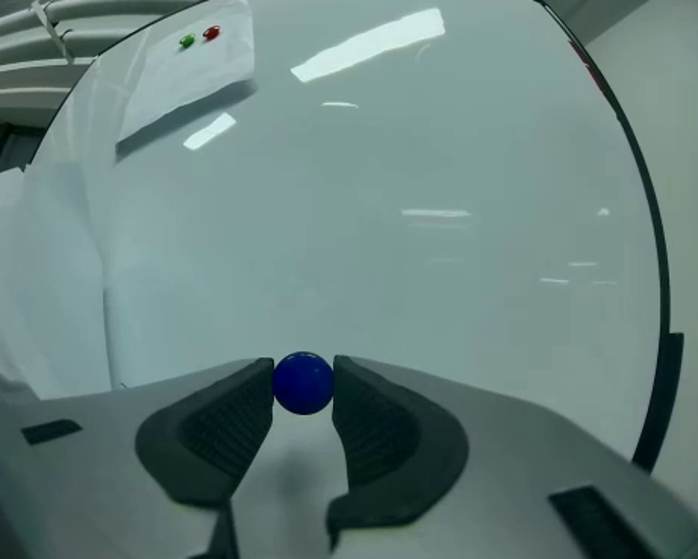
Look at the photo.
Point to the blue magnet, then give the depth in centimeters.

<303, 382>, 10 cm

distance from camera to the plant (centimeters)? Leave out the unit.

no plant in this image

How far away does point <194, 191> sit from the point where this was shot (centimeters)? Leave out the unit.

16

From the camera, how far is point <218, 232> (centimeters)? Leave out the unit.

15

